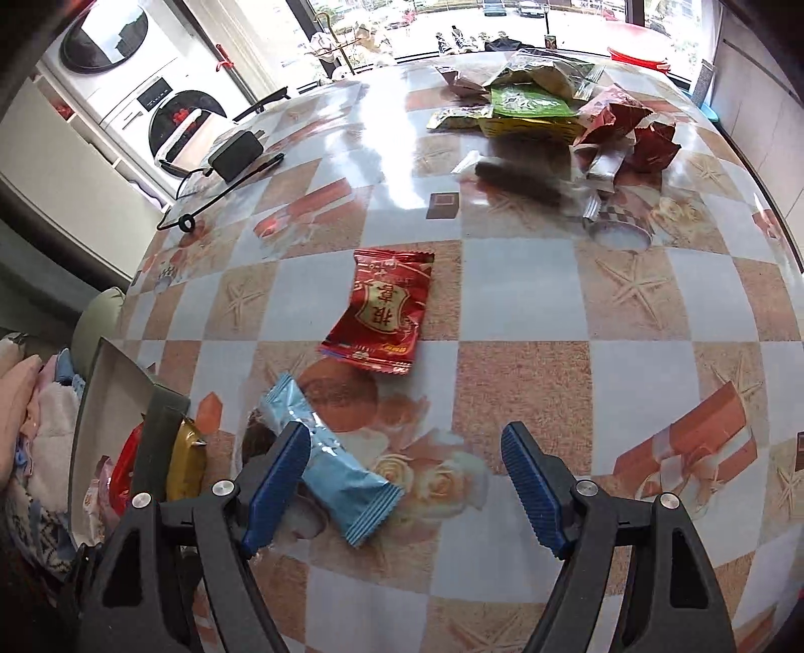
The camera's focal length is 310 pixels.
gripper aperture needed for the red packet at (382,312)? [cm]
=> 3.9
